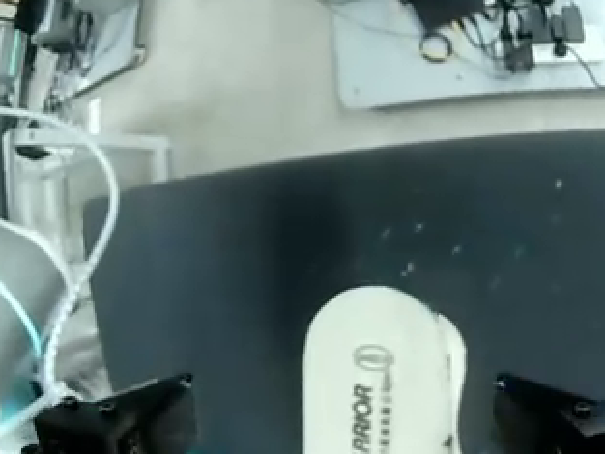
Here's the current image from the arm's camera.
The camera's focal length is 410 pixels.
| true distance the spot at pixel (343, 317) to the spot at pixel (377, 292) | 1.9 centimetres |
| line length the spot at pixel (188, 29) to the spot at pixel (198, 143) | 49.7 centimetres |
| the spot at pixel (244, 337) depth (from camera) | 45.7 centimetres |
| the spot at pixel (198, 143) vs the spot at pixel (377, 292) closest | the spot at pixel (377, 292) |
